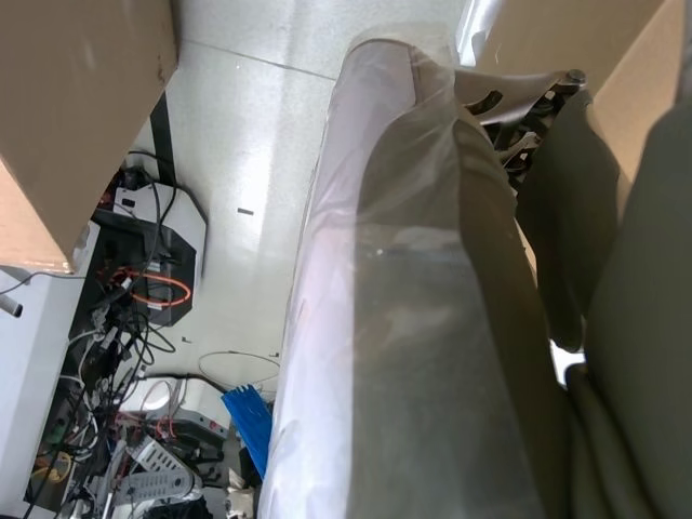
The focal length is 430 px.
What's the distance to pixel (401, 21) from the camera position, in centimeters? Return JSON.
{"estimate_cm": 62.0}
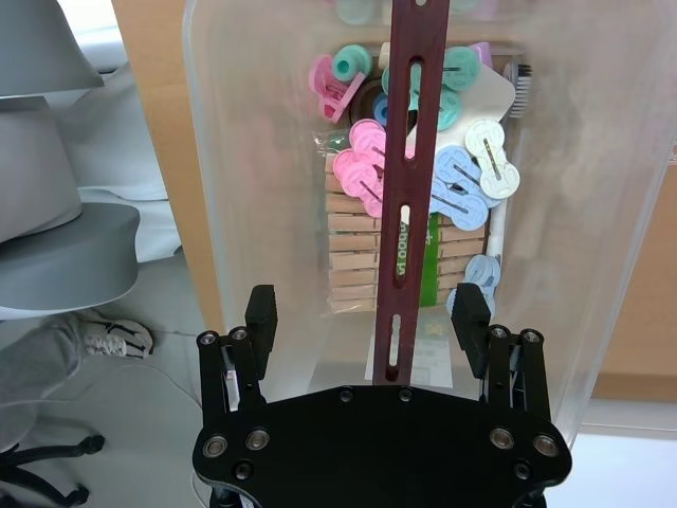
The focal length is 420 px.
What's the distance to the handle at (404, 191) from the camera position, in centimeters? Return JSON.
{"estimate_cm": 15.1}
